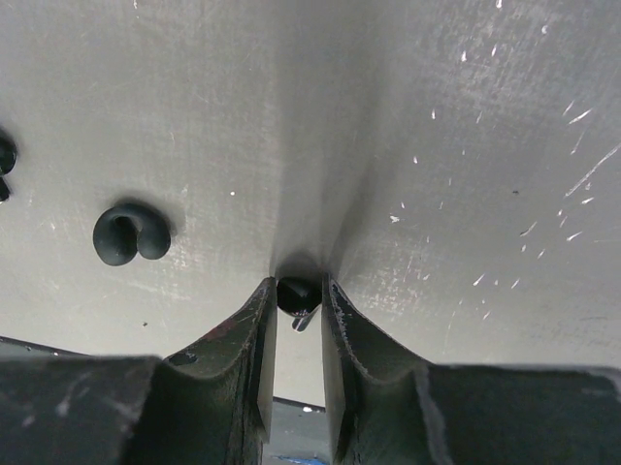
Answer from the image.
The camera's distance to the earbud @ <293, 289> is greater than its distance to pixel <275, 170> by 2.5 cm.
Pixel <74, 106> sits 11.7 cm from the camera.
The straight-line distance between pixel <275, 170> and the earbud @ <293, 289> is 4.9 cm.
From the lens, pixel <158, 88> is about 11.0 cm away.
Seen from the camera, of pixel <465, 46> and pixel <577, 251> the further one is pixel <577, 251>.
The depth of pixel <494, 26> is 8.9 cm.
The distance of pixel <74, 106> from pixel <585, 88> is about 14.5 cm.
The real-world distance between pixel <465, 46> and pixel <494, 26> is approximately 0.7 cm.
